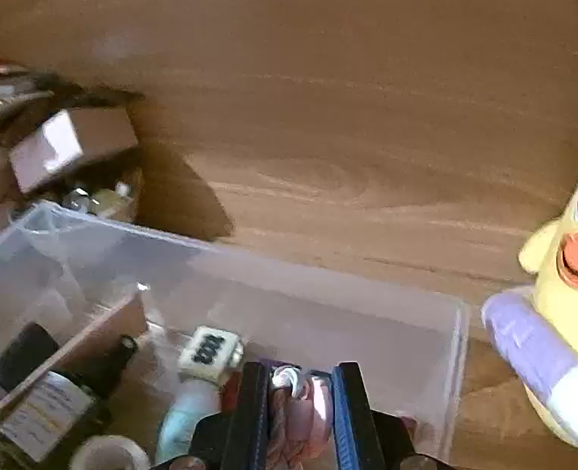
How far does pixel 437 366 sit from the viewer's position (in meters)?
0.221

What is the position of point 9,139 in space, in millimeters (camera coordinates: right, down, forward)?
(-194, -69, 281)

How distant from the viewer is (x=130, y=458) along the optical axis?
0.189m

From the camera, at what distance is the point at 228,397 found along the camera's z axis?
0.238 metres

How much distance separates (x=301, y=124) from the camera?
1.027 ft

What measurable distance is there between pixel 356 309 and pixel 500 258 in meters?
0.152

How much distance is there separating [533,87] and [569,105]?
0.084ft

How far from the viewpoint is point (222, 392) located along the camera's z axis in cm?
23.7

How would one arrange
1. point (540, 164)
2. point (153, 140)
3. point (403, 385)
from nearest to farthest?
point (403, 385), point (540, 164), point (153, 140)

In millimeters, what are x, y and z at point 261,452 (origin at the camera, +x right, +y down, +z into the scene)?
(-6, 43, 86)

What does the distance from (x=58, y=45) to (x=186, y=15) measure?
0.420ft

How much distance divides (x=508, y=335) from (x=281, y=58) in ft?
0.707

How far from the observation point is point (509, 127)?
0.266m

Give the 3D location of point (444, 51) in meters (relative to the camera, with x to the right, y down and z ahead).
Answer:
(0.093, -0.111, 0.256)

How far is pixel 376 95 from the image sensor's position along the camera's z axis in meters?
0.286

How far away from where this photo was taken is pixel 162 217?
0.390 metres

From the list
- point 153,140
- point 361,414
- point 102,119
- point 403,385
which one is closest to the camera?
point 361,414

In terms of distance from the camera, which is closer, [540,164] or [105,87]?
[540,164]

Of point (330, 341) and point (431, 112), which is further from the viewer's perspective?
point (431, 112)

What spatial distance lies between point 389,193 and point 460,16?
13.1cm

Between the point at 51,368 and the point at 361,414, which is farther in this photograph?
the point at 51,368

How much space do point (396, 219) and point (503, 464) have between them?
182mm

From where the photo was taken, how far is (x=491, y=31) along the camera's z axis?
23.9 centimetres
